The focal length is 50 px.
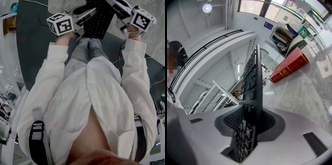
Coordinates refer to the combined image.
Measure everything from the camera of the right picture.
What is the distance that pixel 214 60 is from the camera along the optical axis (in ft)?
4.728

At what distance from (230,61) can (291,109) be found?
3233mm

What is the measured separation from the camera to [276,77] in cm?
30.7

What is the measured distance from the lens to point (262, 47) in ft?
8.133

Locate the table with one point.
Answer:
[313, 96]

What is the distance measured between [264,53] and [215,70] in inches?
114.34

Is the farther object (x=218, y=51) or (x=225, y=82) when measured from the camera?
(x=225, y=82)

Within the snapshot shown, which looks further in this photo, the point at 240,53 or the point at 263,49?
the point at 240,53

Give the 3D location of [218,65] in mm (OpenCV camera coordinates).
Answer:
(-1545, -856, 2121)

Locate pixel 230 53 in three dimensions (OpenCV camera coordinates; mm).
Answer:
(-890, -1362, 2041)

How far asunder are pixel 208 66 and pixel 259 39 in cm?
311.7

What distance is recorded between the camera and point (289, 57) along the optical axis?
0.245 meters

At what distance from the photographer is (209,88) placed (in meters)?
2.476

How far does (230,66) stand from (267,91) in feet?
10.850

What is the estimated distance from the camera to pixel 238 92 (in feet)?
7.430

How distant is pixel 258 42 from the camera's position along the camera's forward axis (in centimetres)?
257.3

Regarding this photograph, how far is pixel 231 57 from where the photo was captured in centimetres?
229.0

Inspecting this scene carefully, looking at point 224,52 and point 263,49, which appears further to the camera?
point 263,49
